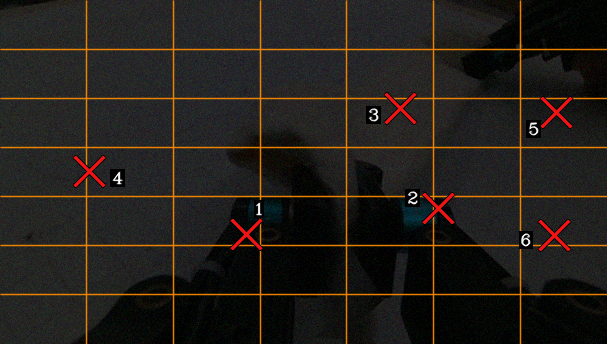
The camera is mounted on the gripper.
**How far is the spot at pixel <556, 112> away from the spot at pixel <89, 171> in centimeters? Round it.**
Approximately 34 centimeters.

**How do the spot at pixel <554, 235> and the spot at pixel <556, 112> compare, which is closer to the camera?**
That would be the spot at pixel <554, 235>.

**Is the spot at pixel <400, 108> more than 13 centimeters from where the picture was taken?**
yes

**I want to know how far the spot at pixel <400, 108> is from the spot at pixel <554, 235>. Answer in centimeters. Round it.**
About 11 centimeters apart.

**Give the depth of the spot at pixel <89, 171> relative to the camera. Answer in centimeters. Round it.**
Estimated at 17 centimeters.

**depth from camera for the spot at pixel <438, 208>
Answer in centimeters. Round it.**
8 centimeters from the camera.

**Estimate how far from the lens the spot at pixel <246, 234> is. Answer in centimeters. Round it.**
Somewhere near 7 centimeters.

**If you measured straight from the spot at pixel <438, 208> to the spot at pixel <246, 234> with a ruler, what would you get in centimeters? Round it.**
~5 centimeters

